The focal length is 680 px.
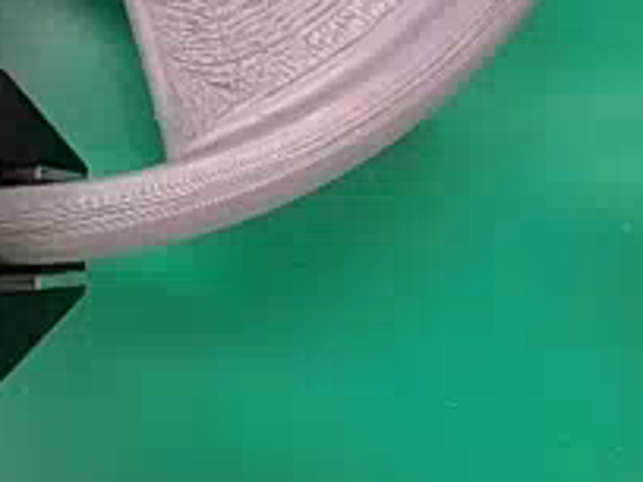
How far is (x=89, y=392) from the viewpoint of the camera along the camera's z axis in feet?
0.769

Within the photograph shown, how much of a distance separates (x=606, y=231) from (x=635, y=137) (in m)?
0.046

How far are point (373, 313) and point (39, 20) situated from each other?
6.10 inches

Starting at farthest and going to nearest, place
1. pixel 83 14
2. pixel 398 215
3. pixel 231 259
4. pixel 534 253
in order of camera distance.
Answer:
pixel 534 253
pixel 398 215
pixel 231 259
pixel 83 14

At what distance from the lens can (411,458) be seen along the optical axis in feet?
0.911

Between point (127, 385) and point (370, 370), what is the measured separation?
0.091 m

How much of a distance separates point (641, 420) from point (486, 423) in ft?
0.287

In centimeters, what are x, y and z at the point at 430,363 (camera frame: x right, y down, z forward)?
(4.5, 5.0, 27.8)

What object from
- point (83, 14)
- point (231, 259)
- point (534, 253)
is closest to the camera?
point (83, 14)

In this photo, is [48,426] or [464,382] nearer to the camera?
[48,426]

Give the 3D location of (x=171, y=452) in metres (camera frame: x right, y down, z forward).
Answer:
(-0.053, 0.075, 0.245)

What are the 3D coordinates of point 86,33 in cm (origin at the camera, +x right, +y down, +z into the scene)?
(-7.5, -6.6, 22.0)

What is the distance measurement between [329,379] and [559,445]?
0.387 feet

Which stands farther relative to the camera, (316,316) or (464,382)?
(464,382)

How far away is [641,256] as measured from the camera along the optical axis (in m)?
0.310

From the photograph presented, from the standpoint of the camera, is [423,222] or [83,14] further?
[423,222]

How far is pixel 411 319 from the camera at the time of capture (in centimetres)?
27.3

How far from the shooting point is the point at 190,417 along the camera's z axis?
246mm

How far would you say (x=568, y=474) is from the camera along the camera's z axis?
0.305 metres

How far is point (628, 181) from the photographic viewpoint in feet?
0.998

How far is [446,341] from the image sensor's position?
279 millimetres

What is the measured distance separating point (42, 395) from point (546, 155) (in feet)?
0.711

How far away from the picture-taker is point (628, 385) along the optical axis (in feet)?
1.028
